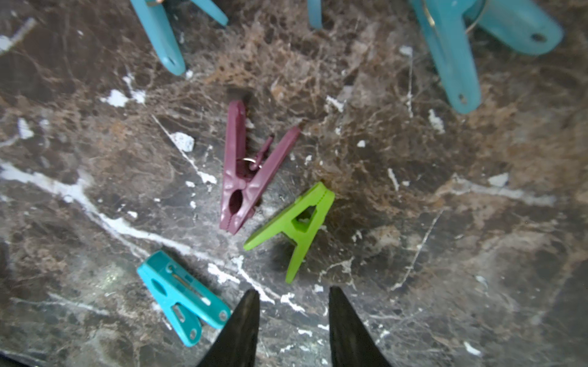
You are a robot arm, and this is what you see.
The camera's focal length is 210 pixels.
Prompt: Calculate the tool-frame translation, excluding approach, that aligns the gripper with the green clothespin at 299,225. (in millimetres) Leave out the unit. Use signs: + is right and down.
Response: (2, -28)

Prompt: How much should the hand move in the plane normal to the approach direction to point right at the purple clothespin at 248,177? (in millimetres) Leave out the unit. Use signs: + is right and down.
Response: (-21, -48)

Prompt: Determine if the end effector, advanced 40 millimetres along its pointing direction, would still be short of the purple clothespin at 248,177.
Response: no

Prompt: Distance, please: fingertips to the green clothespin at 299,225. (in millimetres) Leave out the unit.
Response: 32

